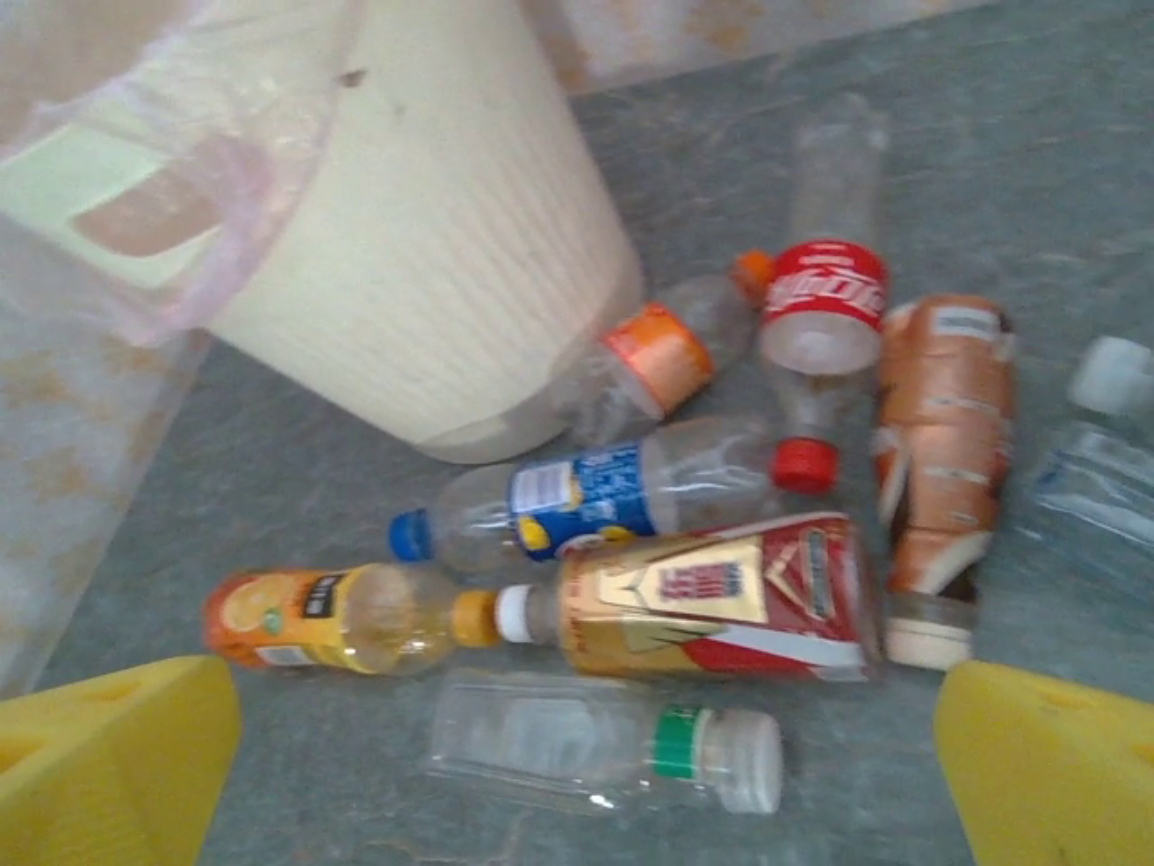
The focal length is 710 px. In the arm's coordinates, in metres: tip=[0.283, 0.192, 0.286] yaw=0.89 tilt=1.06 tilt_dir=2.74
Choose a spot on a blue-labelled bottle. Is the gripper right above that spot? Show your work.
Blue-labelled bottle: pixel (695, 477)
Going straight down, the gripper lands at: (866, 800)
Error right in the image ≈ -0.048 m
Error up in the image ≈ 0.143 m
Image right, in the arm's axes = (cos(yaw), sin(yaw)) = (cos(0.89), sin(0.89)) = (0.629, 0.777)
Image up, in the arm's axes = (-sin(yaw), cos(yaw)) = (-0.777, 0.629)
Move = error right × image right + error up × image up = -0.048 × (0.629, 0.777) + 0.143 × (-0.777, 0.629) = (-0.141, 0.053) m
Target = tip + move = (0.283, 0.192) + (-0.141, 0.053) = (0.142, 0.245) m
Distance to move = √((-0.141)² + 0.053²) = 0.151 m
Lined up (within 0.02 m)? 0.151 ≥ 0.02, so no
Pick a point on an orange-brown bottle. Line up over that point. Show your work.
Orange-brown bottle: pixel (947, 343)
Going straight down, the gripper lands at: (866, 800)
Error right in the image ≈ 0.077 m
Error up in the image ≈ 0.175 m
Image right, in the arm's axes = (cos(yaw), sin(yaw)) = (cos(0.89), sin(0.89)) = (0.629, 0.777)
Image up, in the arm's axes = (-sin(yaw), cos(yaw)) = (-0.777, 0.629)
Move = error right × image right + error up × image up = 0.077 × (0.629, 0.777) + 0.175 × (-0.777, 0.629) = (-0.088, 0.170) m
Target = tip + move = (0.283, 0.192) + (-0.088, 0.170) = (0.195, 0.362) m
Distance to move = √((-0.088)² + 0.170²) = 0.191 m
Lined up before the move (within 0.02 m)? 0.191 ≥ 0.02, so no
